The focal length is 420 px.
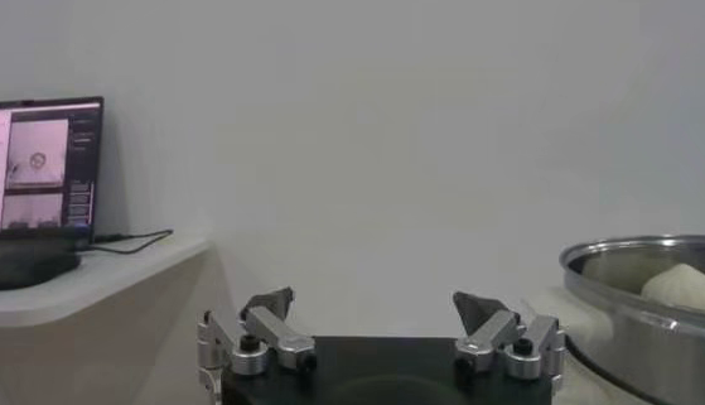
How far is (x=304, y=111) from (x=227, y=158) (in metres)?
0.15

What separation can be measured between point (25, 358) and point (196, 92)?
601 mm

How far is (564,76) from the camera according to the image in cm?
61.0

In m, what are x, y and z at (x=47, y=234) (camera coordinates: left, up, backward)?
(0.485, -0.050, -0.662)

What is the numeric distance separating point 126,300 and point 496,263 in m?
0.64

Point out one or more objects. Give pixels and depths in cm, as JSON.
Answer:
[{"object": "laptop", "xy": [22, 164], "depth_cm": 68.2}]

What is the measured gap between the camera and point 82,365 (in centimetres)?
77.0

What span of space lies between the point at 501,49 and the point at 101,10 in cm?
65.5

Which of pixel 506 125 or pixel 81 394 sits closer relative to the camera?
pixel 506 125

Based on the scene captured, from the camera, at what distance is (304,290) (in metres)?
0.70

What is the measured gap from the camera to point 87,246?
635 mm

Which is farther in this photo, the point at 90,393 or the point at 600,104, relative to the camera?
the point at 90,393

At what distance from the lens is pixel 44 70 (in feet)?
2.35

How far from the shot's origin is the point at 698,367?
252 mm

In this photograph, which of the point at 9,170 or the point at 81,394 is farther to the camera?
the point at 81,394

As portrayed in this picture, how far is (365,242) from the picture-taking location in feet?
2.22

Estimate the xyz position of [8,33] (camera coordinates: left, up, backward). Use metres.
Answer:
(0.597, 0.293, -0.717)

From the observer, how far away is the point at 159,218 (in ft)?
2.35
